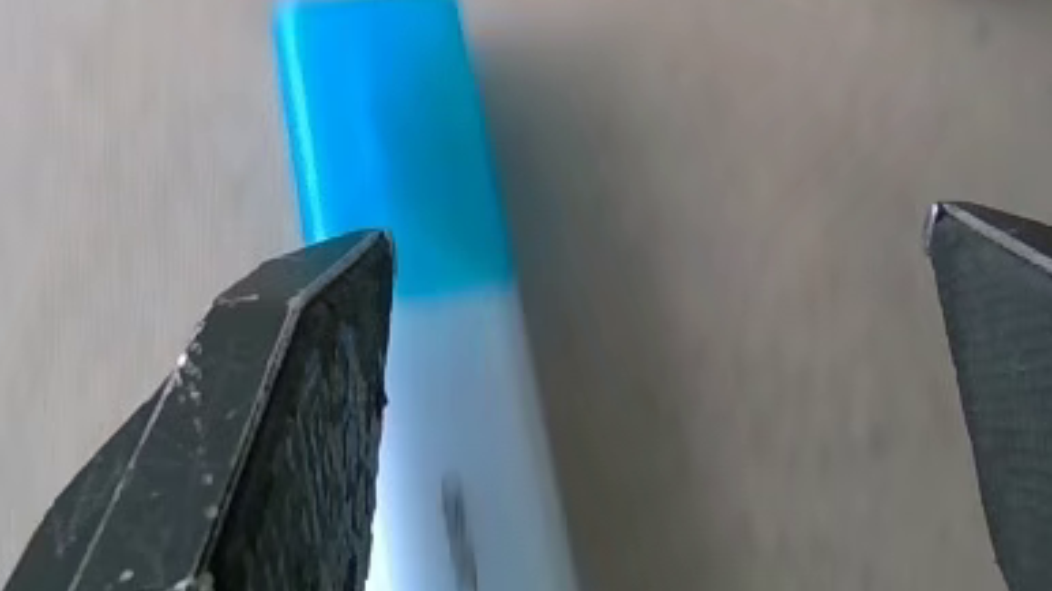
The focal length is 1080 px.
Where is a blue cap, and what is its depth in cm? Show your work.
Position in the image: (382, 107)
Endpoints: (292, 161), (484, 123)
Apparent size = sqrt((484 - 292)**2 + (161 - 123)**2) = 196 px
True size ~ 2.3 cm
Depth = focal length * true size / apparent size = 1080 * 2.3 / 196 = 12.7 cm
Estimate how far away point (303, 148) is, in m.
0.127
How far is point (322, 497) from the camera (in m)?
0.075
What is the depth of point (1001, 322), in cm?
8.8
